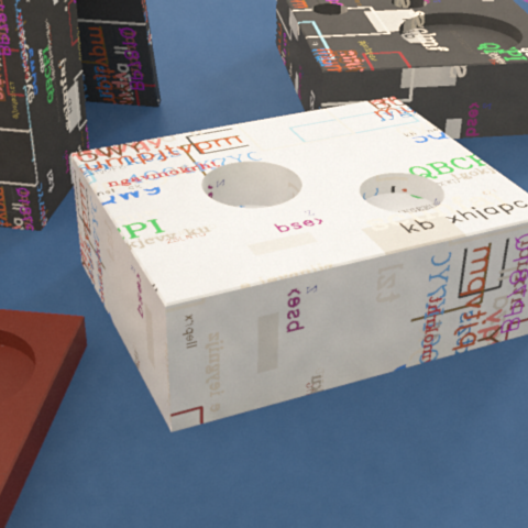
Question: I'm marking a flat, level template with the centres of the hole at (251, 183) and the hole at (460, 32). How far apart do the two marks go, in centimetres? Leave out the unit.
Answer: 16

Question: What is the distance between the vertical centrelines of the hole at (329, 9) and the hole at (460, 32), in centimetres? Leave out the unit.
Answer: 6

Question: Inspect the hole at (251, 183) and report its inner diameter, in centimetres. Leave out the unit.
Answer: 3

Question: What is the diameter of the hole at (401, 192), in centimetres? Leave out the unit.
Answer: 2

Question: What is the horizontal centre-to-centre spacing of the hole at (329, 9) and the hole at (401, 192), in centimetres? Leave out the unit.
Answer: 17

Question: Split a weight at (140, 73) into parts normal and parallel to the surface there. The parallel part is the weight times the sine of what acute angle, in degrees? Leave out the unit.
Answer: 73

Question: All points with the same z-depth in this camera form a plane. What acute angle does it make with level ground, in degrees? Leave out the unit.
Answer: 58

